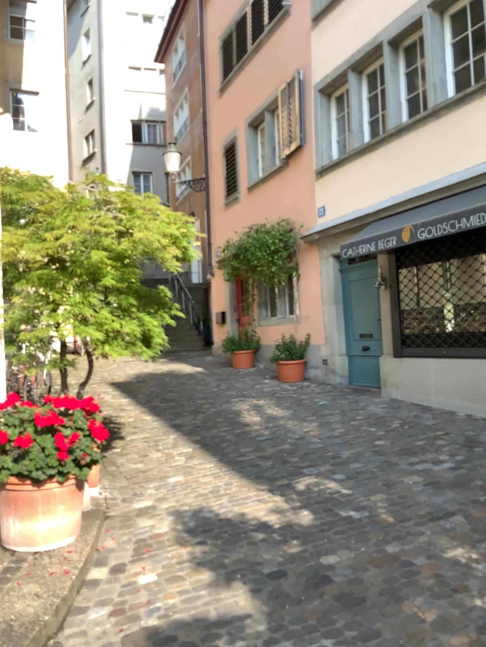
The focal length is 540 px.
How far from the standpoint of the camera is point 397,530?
125 inches

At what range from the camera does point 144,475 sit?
4.47 metres

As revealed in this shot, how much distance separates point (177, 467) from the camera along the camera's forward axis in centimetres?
467

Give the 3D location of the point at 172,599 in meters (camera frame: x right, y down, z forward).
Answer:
(-0.35, 1.34, 2.58)

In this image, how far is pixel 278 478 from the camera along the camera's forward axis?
429cm

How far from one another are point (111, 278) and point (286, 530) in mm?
1968

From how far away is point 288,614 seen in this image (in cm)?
240

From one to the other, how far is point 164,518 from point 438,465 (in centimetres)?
224

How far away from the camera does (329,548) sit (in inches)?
119

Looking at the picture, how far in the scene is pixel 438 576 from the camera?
2.67 meters

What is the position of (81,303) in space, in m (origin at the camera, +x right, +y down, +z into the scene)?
(-1.08, -0.12, 3.55)

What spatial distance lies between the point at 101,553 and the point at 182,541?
0.47 m

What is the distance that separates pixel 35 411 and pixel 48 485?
41cm

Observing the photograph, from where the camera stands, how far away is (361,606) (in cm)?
243

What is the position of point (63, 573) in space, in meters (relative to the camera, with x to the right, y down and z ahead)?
(-0.91, 1.27, 2.70)

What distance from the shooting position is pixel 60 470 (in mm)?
2924
